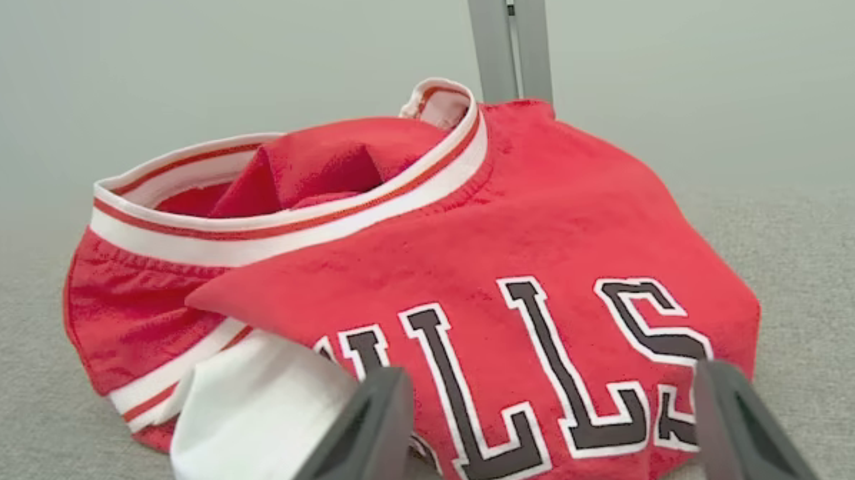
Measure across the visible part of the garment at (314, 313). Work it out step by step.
Real size ≈ 23.3 cm
Endpoints: (78, 346), (716, 257)
Apparent size = sqrt((716 - 78)^2 + (346 - 257)^2) = 644 px
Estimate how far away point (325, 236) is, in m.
0.24
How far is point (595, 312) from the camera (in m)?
0.22
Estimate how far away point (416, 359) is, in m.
0.20
